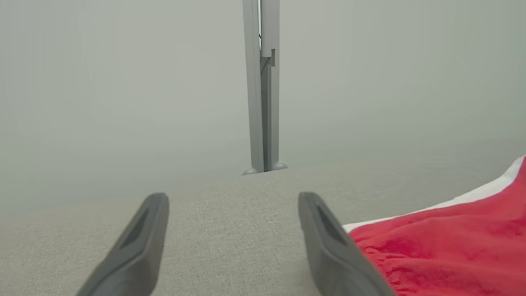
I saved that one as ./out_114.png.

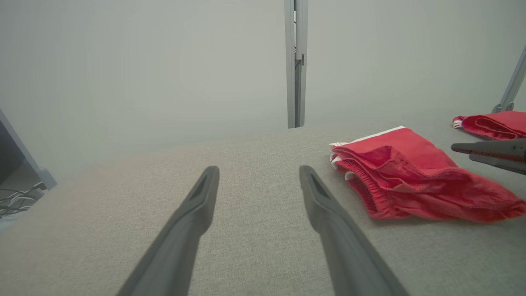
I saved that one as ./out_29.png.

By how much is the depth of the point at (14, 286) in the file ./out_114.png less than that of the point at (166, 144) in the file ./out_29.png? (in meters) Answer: 0.51 m
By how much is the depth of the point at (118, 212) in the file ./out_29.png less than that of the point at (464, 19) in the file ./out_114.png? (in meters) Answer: 0.51 m
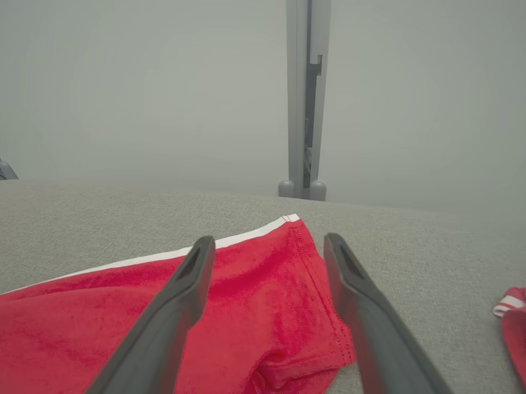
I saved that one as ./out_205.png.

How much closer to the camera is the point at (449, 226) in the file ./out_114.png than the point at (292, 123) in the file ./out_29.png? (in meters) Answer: 0.52 m
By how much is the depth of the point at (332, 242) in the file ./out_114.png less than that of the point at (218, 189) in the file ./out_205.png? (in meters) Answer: 0.67 m
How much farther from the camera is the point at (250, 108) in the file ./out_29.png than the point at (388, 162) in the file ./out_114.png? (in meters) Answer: 0.28 m
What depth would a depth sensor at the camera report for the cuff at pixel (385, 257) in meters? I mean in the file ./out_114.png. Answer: 0.26 m
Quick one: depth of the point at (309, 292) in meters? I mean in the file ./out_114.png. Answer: 0.24 m
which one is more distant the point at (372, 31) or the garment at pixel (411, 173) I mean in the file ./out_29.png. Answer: the point at (372, 31)
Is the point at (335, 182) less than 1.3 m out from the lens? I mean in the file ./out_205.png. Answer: yes
